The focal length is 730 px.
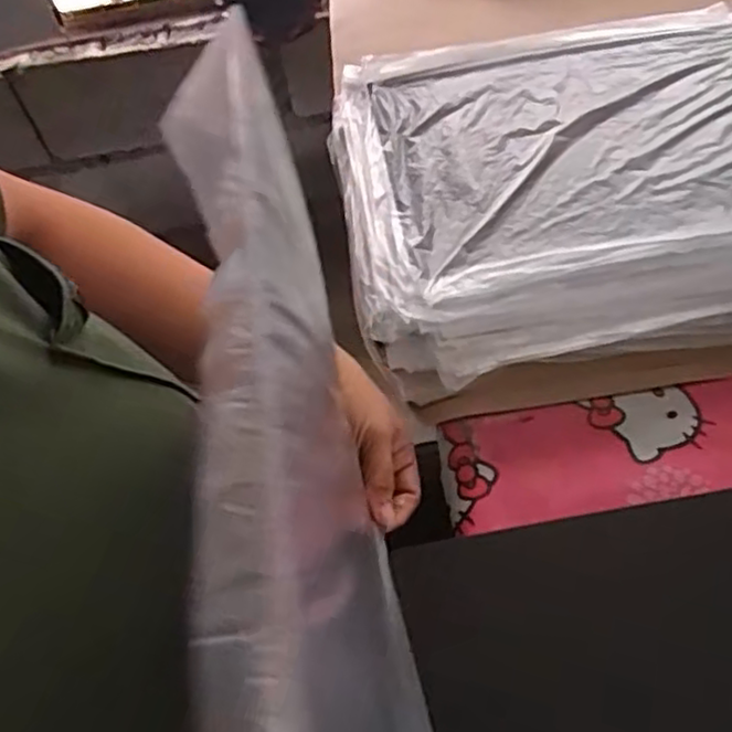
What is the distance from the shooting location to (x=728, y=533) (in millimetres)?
467

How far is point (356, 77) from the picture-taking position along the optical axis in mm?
692

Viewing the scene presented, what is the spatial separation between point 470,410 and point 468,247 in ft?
0.409

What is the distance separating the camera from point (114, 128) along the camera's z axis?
1.323 meters

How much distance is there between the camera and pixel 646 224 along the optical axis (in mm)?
546

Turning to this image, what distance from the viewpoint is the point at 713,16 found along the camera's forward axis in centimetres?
68.3

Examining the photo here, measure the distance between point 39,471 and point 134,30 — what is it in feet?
3.872

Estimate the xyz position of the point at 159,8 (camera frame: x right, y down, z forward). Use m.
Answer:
(-0.343, -0.610, 1.189)

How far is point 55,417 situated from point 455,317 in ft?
1.131

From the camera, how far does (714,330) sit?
53.9 centimetres

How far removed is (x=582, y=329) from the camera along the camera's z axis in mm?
527

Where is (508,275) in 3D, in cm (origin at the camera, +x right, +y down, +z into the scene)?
(10.8, -7.1, 53.2)

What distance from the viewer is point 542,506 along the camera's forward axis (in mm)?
513

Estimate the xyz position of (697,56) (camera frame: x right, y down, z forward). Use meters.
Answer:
(0.316, -0.297, 0.645)

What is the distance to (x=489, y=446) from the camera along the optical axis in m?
0.540
